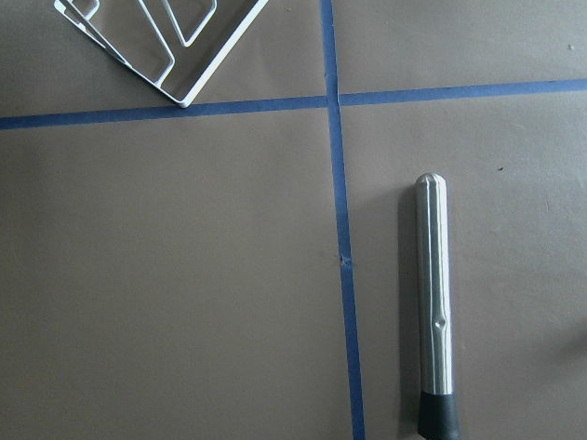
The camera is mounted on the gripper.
The distance from the camera to the spot at pixel (568,75) is 0.369 m.
The z-distance from the camera to the spot at pixel (220,252) is 0.356 m.
The estimated depth of the spot at pixel (375,28) from the camera is 0.365 m.
The picture puts the spot at pixel (233,136) at a depth of 0.359 m.
